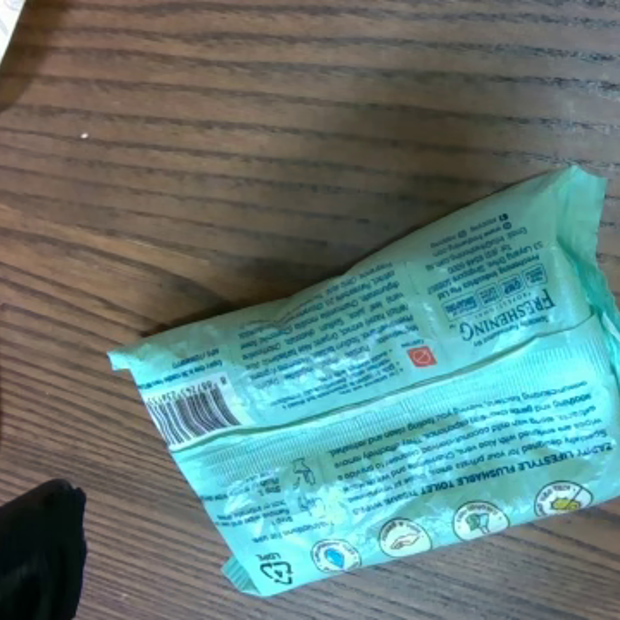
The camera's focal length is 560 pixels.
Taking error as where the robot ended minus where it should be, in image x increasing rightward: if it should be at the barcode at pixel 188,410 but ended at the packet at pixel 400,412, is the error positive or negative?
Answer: Positive
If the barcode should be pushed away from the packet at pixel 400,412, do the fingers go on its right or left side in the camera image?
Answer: Right
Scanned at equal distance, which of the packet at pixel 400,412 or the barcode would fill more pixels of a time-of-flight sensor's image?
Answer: The packet
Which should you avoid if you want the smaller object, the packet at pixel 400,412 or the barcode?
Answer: The packet
